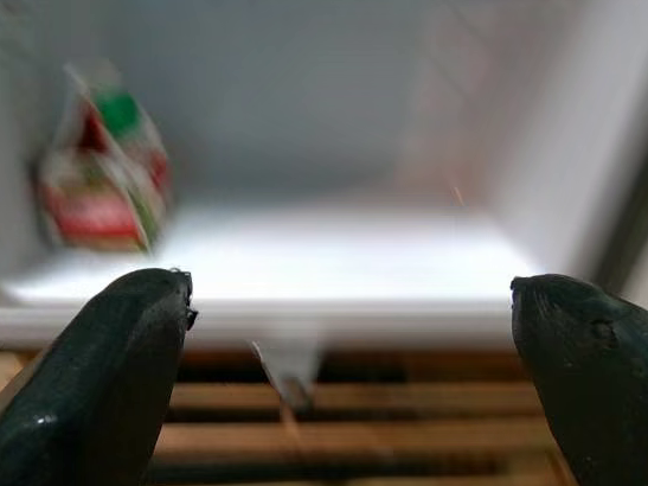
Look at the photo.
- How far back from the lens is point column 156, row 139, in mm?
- approx. 359 millimeters
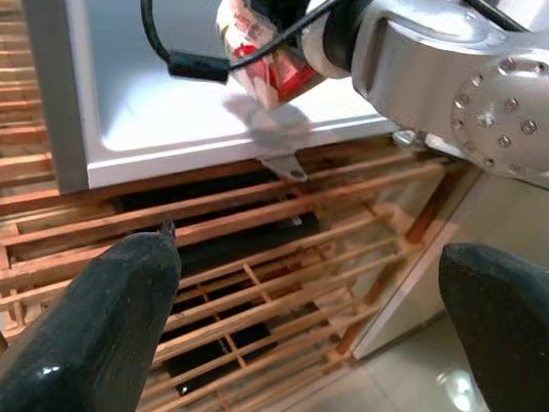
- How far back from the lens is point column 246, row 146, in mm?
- approx. 385 millimeters
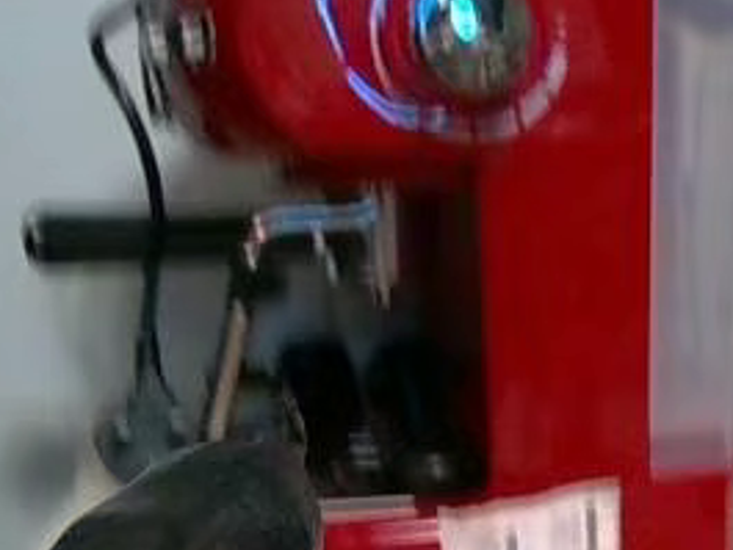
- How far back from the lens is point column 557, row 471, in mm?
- approx. 448 millimeters
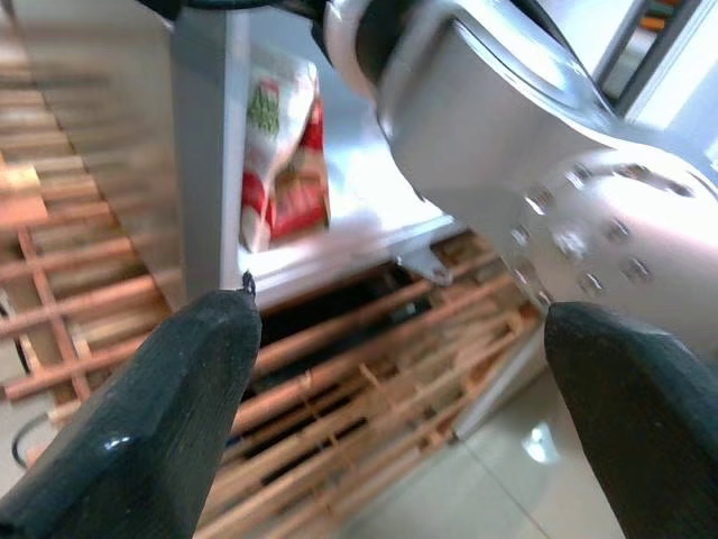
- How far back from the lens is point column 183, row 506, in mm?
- approx. 67 millimeters
